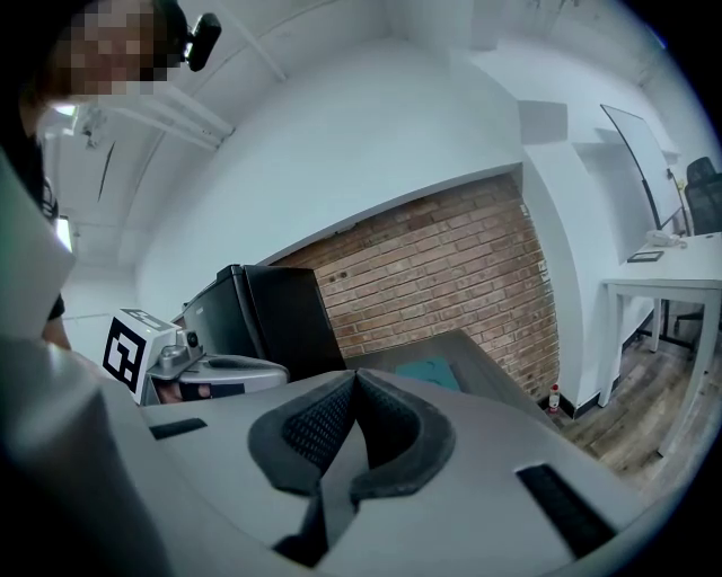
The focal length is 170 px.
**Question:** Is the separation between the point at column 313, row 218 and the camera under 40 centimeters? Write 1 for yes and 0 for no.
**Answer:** 0

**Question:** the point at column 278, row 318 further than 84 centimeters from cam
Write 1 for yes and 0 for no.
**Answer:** 0

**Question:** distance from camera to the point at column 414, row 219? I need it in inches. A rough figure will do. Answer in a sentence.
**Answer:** The z-distance from the camera to the point at column 414, row 219 is 32 inches.

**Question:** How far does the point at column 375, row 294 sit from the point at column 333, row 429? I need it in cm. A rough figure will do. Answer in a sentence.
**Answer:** The straight-line distance between the point at column 333, row 429 and the point at column 375, row 294 is 80 centimeters.

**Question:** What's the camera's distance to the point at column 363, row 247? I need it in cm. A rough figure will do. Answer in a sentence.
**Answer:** Along the camera's viewing axis, the point at column 363, row 247 is 88 centimeters out.

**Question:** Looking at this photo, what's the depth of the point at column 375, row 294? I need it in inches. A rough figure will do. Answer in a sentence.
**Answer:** Along the camera's viewing axis, the point at column 375, row 294 is 34 inches out.

